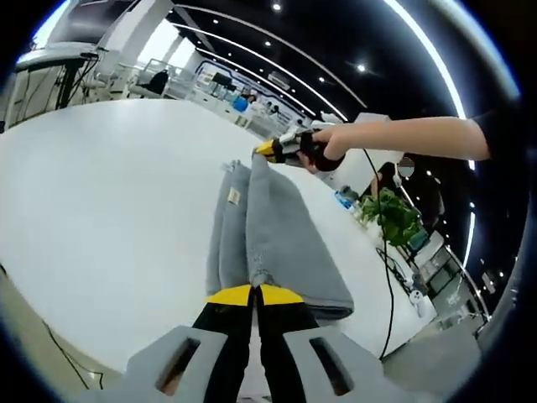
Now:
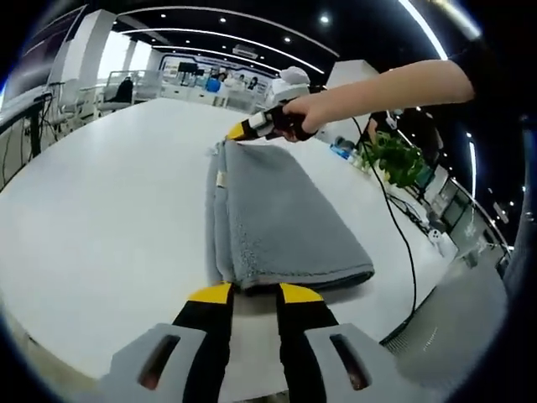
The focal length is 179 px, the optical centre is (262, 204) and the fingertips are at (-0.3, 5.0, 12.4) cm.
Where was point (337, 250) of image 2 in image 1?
[323, 284]
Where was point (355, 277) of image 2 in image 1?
[336, 310]
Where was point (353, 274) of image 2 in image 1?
[335, 306]
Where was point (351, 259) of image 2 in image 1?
[336, 294]
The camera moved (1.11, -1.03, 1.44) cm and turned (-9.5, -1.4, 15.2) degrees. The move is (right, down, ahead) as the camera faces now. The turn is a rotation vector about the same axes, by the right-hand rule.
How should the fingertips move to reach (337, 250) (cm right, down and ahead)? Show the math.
Same point in image 1: (323, 284)
Lens distortion: too large to triangulate
Depth by eye ≈ 16.8 cm
Right of the camera ≈ 7.8 cm
Down from the camera ≈ 4.8 cm
Offset = (right, down, depth) − fingertips = (7.8, 4.8, 16.8) − (-0.3, 5.0, 12.4) = (8.1, -0.2, 4.4) cm
Is that point where the fingertips would close? no
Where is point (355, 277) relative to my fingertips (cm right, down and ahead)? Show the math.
Same point in image 1: (336, 310)
Lens distortion: too large to triangulate
Depth by eye ≈ 17.5 cm
Right of the camera ≈ 10.8 cm
Down from the camera ≈ 8.5 cm
Offset = (right, down, depth) − fingertips = (10.8, 8.5, 17.5) − (-0.3, 5.0, 12.4) = (11.1, 3.5, 5.1) cm
Is that point where the fingertips would close? no
